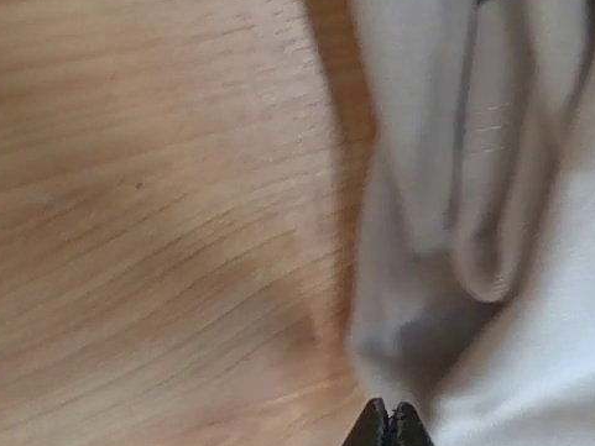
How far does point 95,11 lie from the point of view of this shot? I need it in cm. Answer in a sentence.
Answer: The distance between the lens and point 95,11 is 12.1cm.
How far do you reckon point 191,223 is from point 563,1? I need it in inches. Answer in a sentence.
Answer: The Euclidean distance from point 191,223 to point 563,1 measures 2.8in.
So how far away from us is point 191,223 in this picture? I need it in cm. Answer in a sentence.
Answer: The camera sees point 191,223 at a depth of 14.1cm.
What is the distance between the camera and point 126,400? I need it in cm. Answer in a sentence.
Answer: From where the picture was taken, point 126,400 is about 15.4cm away.
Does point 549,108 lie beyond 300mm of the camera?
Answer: no
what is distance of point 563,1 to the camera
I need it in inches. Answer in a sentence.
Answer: Relative to the camera, point 563,1 sits at a depth of 5.1in.
